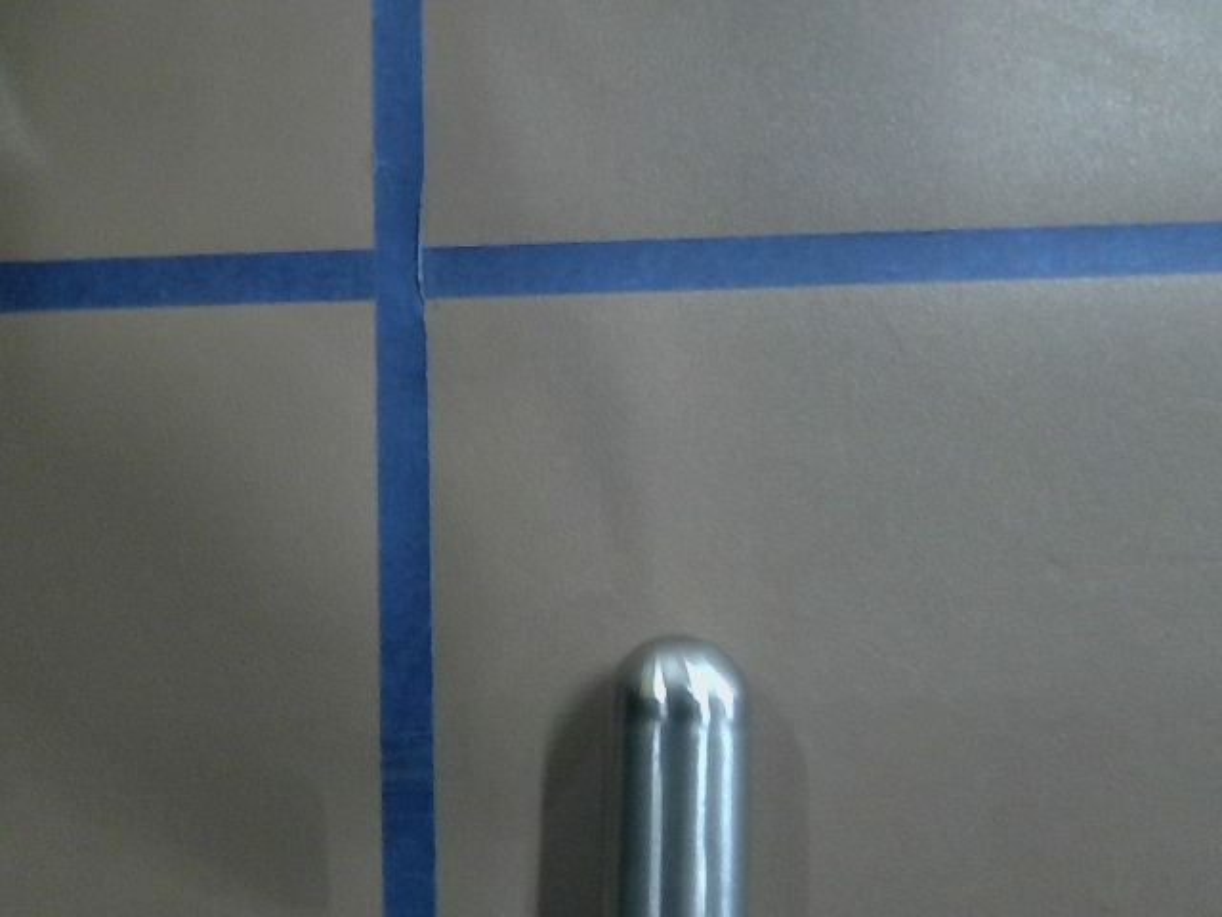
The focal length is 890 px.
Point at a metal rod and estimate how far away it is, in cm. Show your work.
Pixel: (680, 698)
Edge pixels: (621, 777), (745, 777)
Span in pixels = 745 − 621 = 124 px
Physical span ≈ 2.1 cm
Distance = focal length × physical span ÷ span in pixels = 890 × 2.1 ÷ 124 = 15.1 cm
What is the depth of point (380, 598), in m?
0.163
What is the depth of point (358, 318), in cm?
16.6
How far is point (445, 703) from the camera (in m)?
0.162
